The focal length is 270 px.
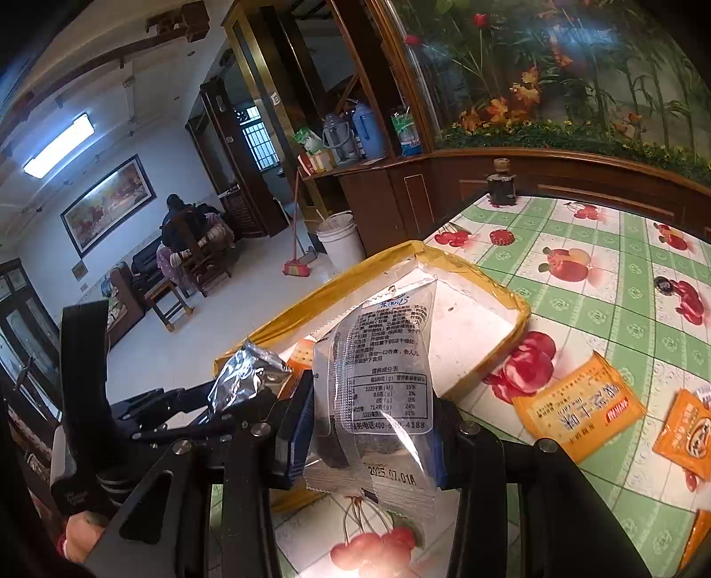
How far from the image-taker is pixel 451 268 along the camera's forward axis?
306 mm

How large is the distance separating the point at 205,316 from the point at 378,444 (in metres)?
2.70

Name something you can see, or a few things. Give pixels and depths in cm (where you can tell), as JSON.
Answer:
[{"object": "printed nutrition label", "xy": [380, 387], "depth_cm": 9.9}, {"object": "crinkled silver foil packet", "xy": [247, 378], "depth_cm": 19.1}, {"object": "shallow yellow-rimmed white tray", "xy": [518, 311], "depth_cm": 23.5}, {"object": "green-checked fruit-print tablecloth", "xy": [622, 285]}]

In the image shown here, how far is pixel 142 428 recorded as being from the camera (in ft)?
0.44

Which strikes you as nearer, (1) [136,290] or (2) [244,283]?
(2) [244,283]

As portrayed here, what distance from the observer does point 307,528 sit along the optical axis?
0.16 metres

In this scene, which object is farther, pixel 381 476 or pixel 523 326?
pixel 523 326

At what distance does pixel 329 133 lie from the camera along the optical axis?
4.601ft

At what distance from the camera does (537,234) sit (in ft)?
1.18

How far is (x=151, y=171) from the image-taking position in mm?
3207

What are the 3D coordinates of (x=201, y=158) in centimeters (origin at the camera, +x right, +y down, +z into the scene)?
(-275.2, -252.7, 357.4)

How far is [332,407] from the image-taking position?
0.10 meters

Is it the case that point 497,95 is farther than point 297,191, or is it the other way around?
point 297,191

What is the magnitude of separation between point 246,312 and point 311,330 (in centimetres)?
196.3

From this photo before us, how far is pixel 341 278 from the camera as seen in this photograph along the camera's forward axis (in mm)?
321

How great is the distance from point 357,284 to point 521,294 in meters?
0.20

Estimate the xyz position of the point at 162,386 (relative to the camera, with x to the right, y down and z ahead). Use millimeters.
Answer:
(-1560, 623, 1653)

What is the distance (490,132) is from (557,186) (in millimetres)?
385
